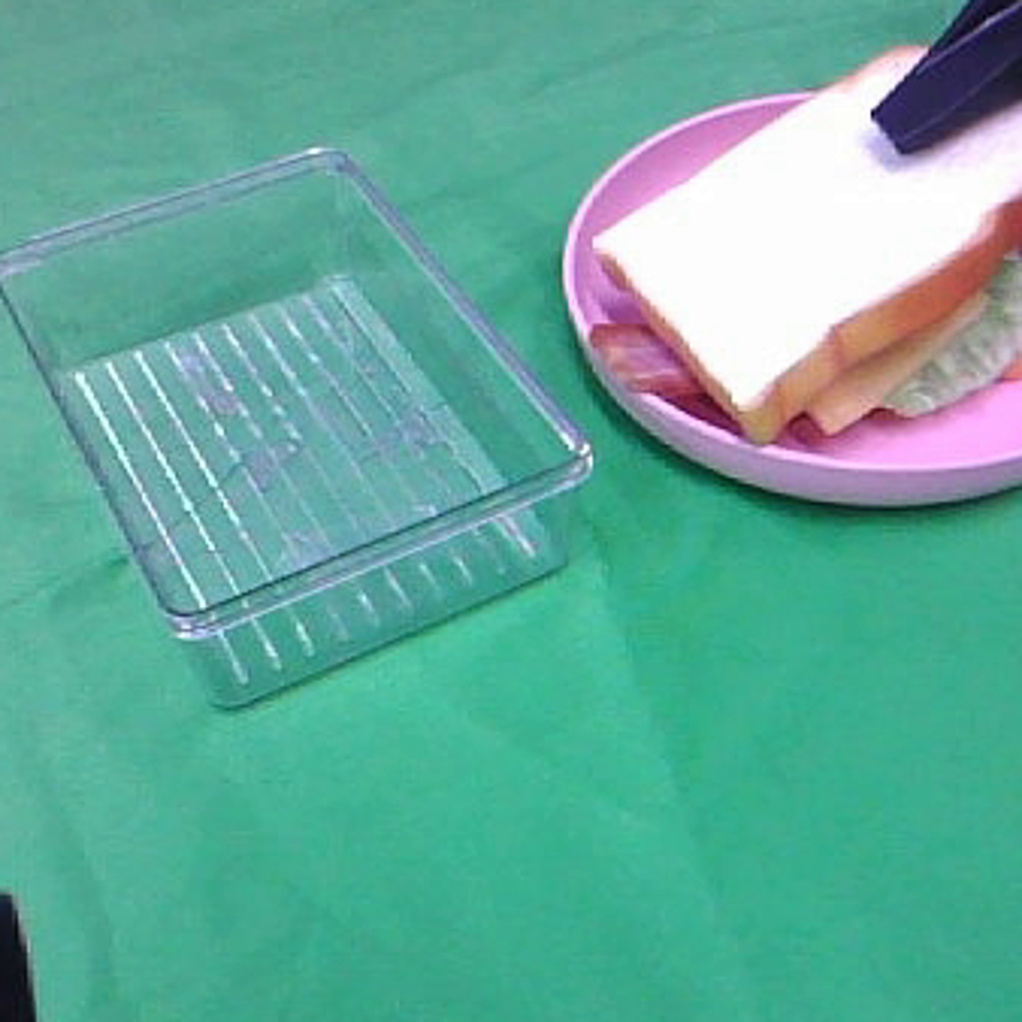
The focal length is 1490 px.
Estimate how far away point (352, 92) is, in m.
0.658
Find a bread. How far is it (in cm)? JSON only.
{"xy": [817, 246], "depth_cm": 47.1}
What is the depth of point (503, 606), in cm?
46.3
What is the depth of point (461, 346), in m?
0.493
